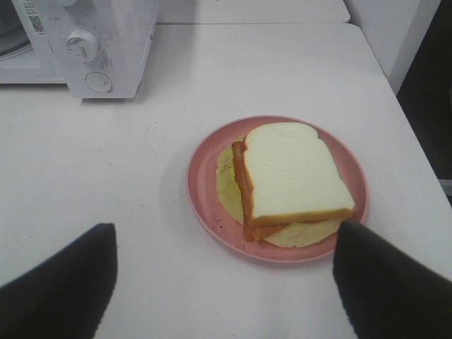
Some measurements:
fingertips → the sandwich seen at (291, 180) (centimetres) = 26.8
